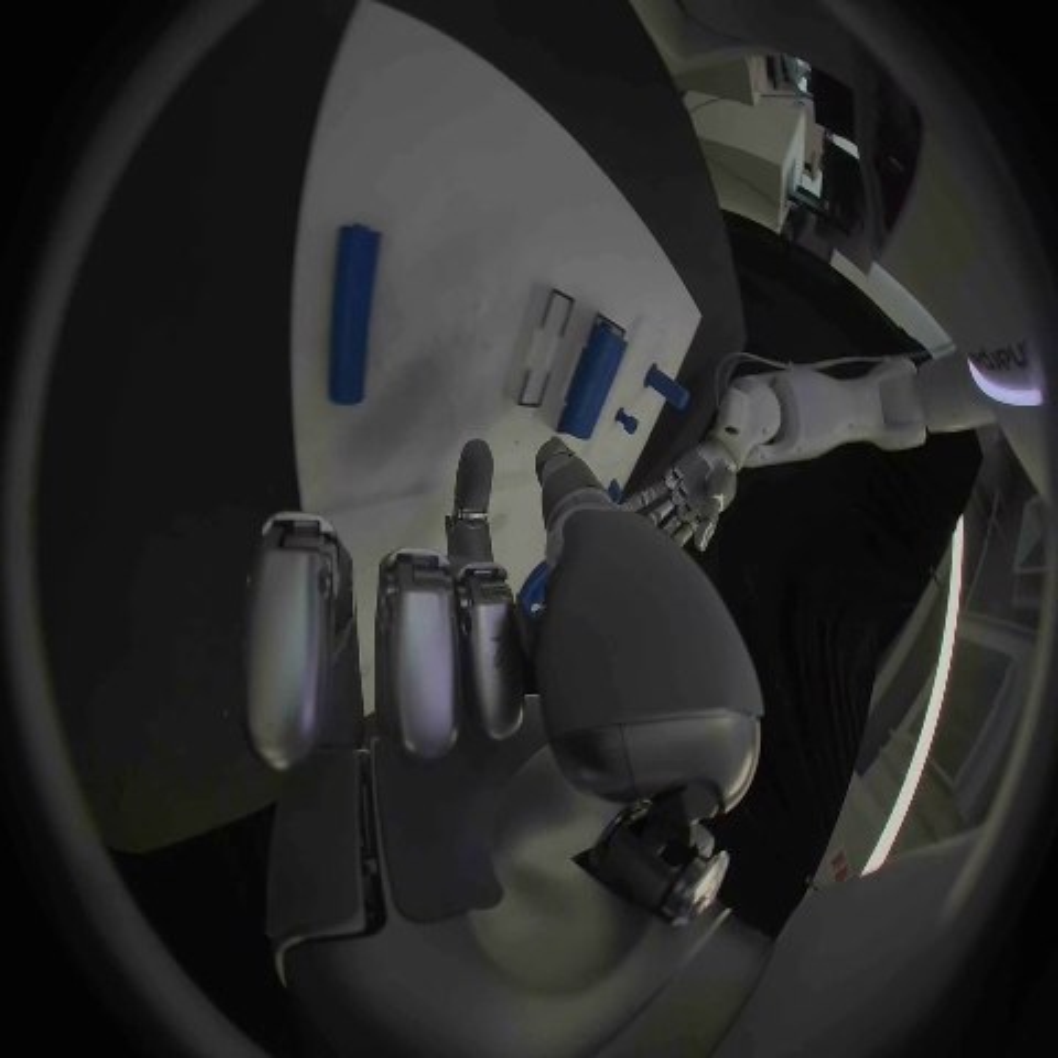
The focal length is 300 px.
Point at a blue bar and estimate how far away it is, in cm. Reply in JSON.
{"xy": [358, 247], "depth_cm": 6.8}
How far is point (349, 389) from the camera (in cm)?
9.1
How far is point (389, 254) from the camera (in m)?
0.087
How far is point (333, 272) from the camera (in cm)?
7.7
